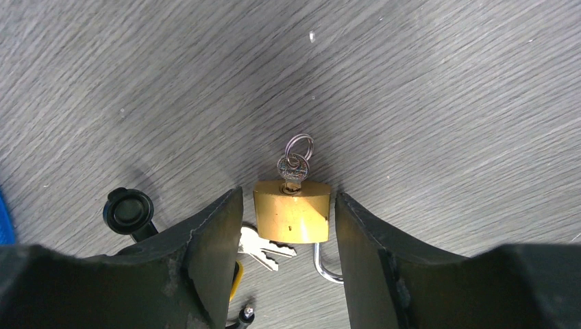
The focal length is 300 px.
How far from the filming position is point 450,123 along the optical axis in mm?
128

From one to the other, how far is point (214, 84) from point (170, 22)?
29 mm

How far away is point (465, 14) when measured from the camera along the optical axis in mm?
108

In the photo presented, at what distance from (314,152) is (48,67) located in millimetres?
125

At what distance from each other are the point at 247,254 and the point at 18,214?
141mm

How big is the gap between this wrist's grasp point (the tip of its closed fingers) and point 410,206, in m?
0.063

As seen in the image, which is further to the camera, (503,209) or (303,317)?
(303,317)

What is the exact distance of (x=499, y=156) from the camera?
134mm

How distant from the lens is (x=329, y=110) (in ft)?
0.426

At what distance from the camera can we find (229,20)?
4.55 inches

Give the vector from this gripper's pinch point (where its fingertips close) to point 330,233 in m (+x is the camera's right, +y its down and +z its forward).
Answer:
(0.024, 0.021, 0.015)

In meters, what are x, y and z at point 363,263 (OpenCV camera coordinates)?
(0.021, 0.029, 0.086)

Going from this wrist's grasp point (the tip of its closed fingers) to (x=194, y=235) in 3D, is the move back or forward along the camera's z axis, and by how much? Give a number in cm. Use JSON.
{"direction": "back", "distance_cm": 6.1}

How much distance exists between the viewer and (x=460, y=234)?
157 millimetres

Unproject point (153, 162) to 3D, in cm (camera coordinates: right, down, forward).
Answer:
(-7.1, -0.2, 15.0)

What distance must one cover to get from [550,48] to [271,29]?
0.106 meters

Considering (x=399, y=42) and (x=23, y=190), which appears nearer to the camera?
(x=399, y=42)

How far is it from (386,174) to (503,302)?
0.364 feet

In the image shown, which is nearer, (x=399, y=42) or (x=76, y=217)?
(x=399, y=42)

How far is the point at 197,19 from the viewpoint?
11.6cm

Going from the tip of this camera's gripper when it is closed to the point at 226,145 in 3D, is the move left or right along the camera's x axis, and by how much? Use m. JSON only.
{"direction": "left", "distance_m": 0.029}

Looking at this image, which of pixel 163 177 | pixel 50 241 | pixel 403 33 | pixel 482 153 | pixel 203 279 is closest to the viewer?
pixel 203 279

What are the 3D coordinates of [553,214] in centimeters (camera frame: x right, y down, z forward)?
(13.0, 2.4, 14.6)

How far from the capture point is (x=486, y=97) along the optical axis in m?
0.122

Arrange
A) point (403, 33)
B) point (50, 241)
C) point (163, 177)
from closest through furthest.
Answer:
point (403, 33), point (163, 177), point (50, 241)

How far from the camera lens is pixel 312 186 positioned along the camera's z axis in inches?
5.63

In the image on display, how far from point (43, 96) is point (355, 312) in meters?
0.165
